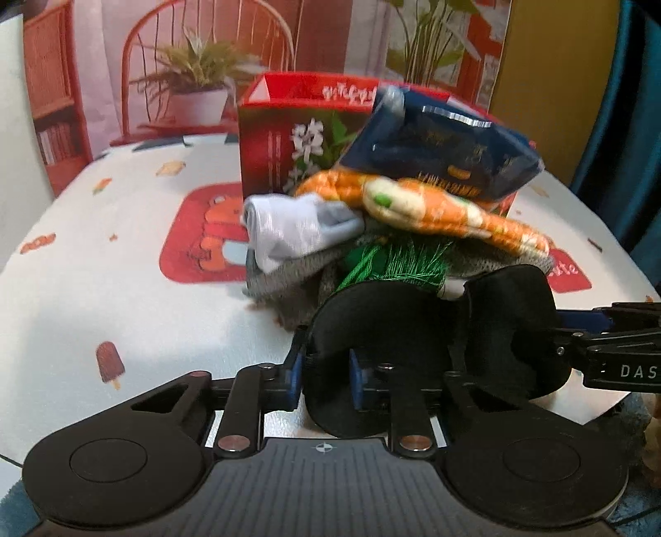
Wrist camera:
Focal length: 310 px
Which one's nearer, pixel (x=460, y=245) or pixel (x=466, y=126)?
Pixel (x=466, y=126).

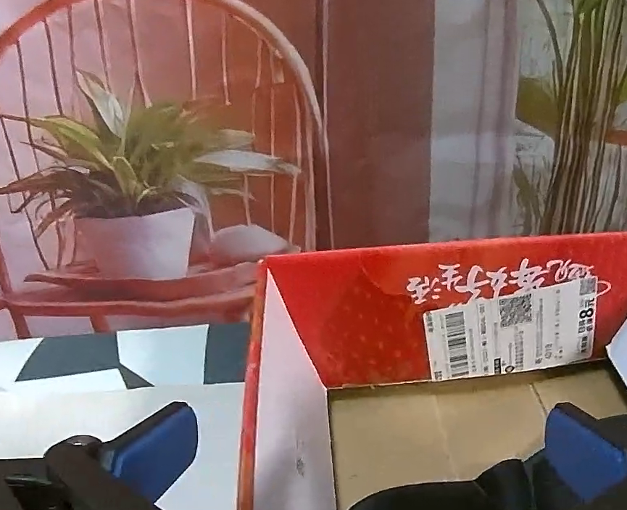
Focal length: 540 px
Which one's nearer, pixel (x=577, y=443) or pixel (x=150, y=164)?
Pixel (x=577, y=443).

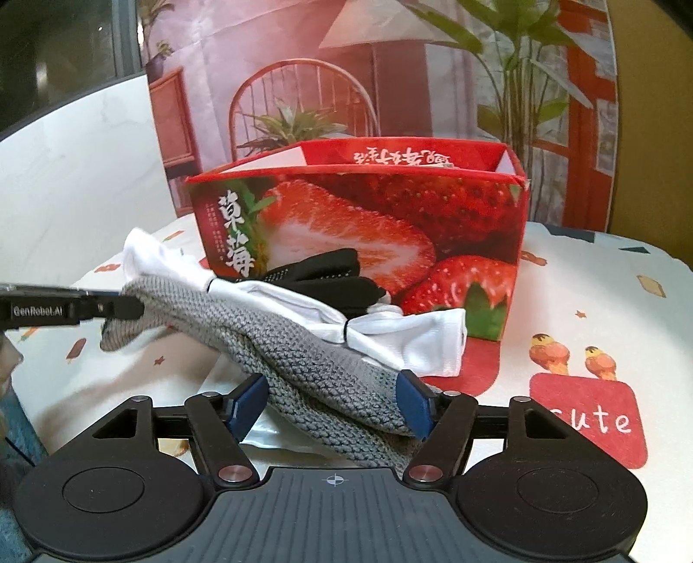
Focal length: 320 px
Which one's nearer, pixel (x=100, y=210) or pixel (x=598, y=369)?
Pixel (x=598, y=369).

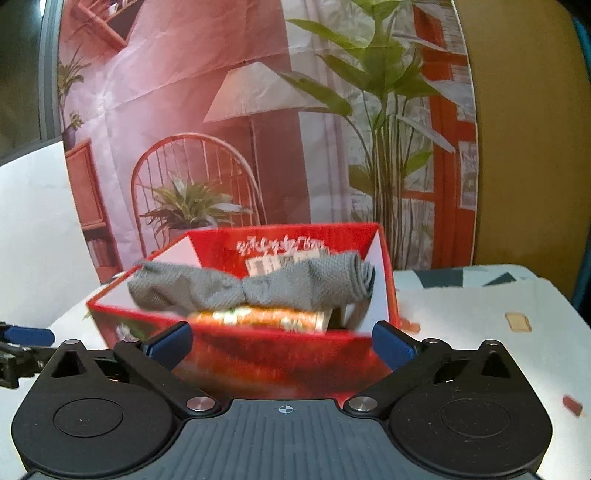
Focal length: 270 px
Which one's nearer, pixel (x=103, y=161) or pixel (x=321, y=374)?
Pixel (x=321, y=374).

